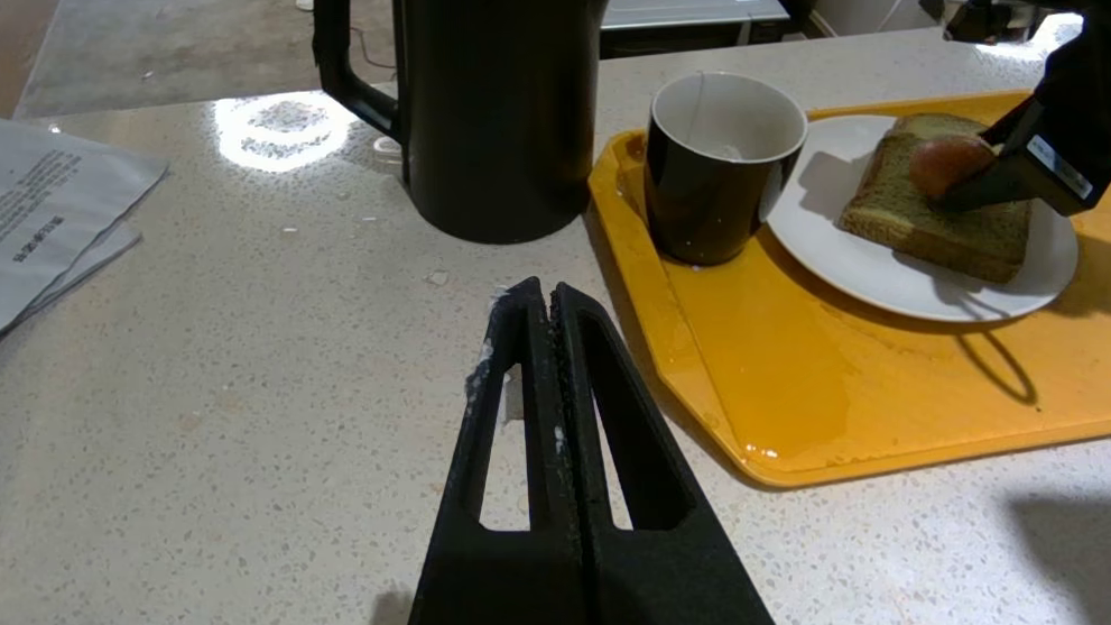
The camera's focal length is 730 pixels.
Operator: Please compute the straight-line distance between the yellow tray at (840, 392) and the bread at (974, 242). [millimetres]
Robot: 145 millimeters
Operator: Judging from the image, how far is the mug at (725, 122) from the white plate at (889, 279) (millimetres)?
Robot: 145 millimeters
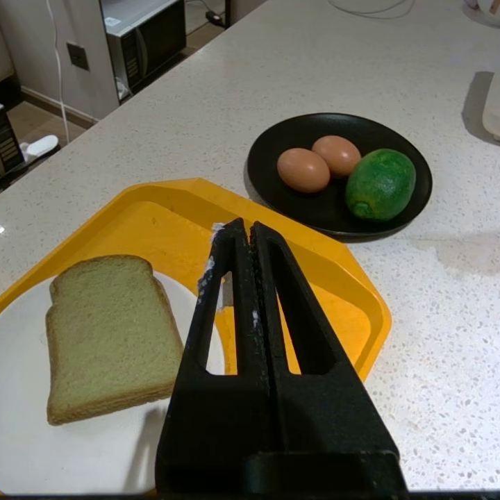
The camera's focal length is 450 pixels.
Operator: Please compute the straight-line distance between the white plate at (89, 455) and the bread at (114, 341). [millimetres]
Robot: 84 millimeters
